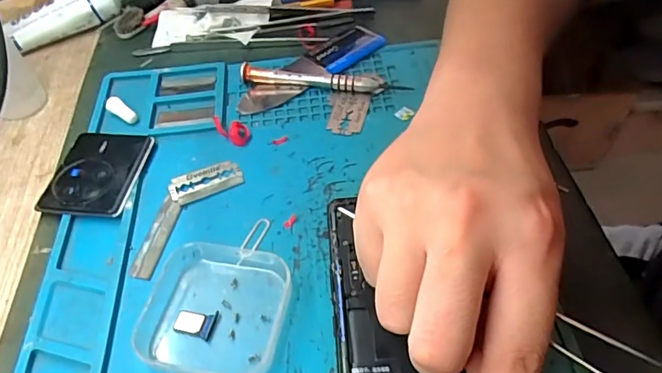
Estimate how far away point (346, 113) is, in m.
0.300
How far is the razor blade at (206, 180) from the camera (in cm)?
27.6
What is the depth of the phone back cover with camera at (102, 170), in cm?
28.3
